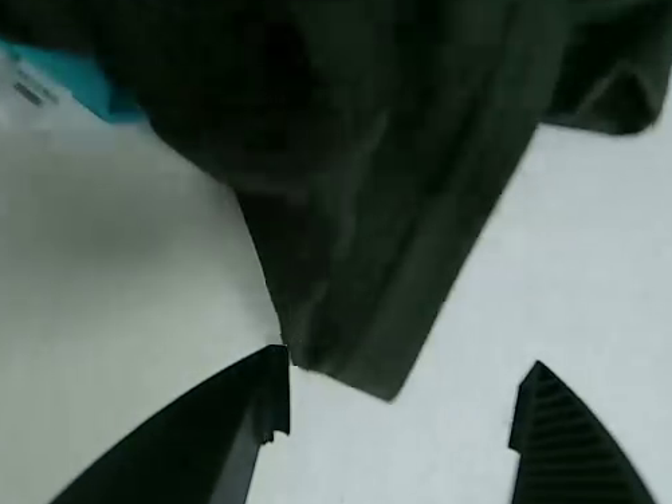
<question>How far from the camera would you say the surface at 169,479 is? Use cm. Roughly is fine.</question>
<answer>9 centimeters</answer>
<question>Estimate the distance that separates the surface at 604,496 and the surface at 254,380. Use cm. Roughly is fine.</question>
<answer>7 centimeters</answer>
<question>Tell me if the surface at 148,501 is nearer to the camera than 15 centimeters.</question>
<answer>yes</answer>
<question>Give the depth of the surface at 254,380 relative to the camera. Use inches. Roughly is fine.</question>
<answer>5 inches</answer>
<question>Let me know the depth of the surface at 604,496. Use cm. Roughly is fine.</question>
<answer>9 centimeters</answer>
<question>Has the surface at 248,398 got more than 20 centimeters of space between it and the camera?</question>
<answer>no</answer>
